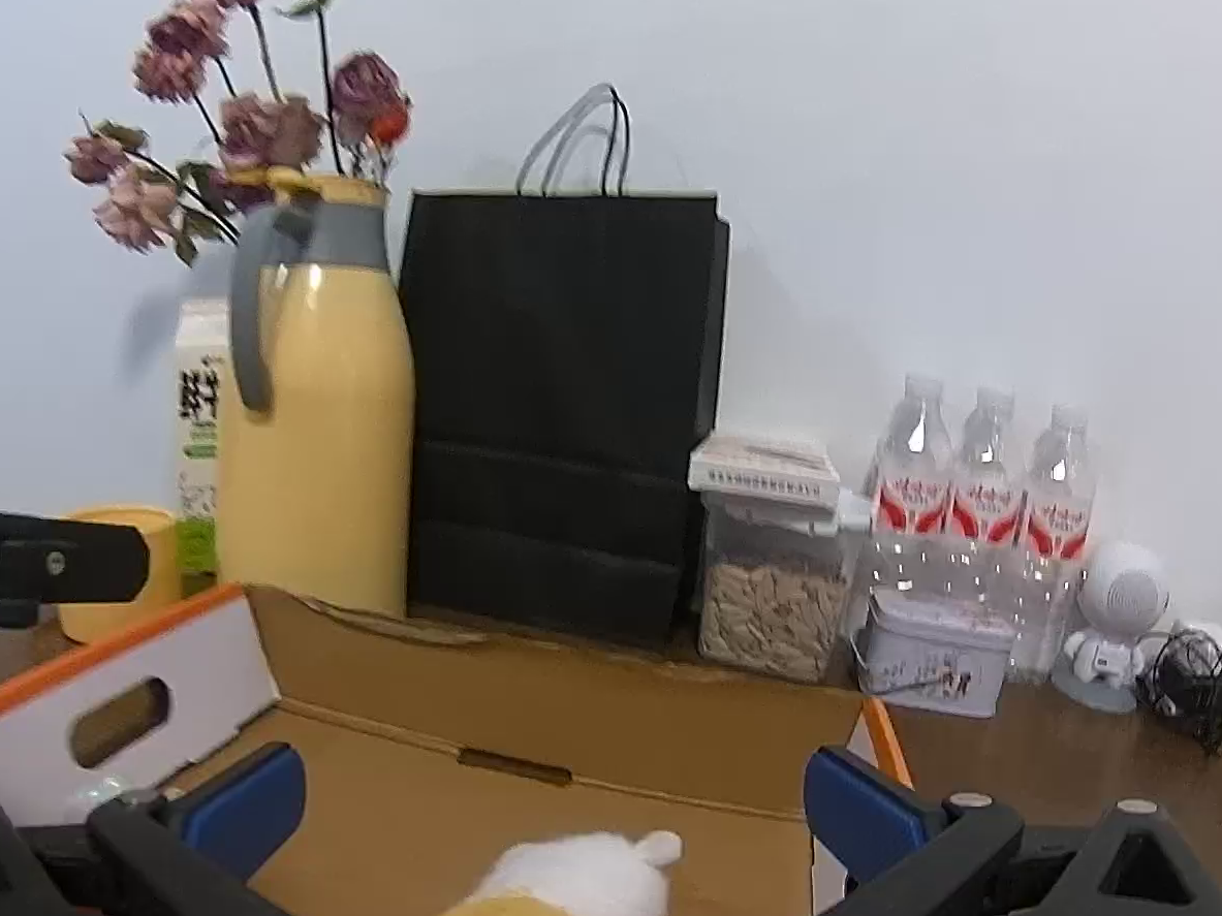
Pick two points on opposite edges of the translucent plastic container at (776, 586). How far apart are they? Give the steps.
Physical size ≈ 10.0 cm
Opposite edges: (703, 581), (846, 599)
Apparent size = √((846 − 703)² + (599 − 581)²) = 144 px
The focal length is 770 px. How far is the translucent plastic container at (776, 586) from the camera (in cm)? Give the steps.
Depth = focal length × physical size ÷ apparent size = 770 × 10.0 ÷ 144 = 53.5 cm
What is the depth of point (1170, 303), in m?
0.467
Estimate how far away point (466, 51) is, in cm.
60.2
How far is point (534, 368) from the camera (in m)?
0.550
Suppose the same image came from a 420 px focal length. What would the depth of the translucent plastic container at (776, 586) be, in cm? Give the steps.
Depth = focal length × physical size ÷ apparent size = 420 × 10.0 ÷ 144 = 29.2 cm
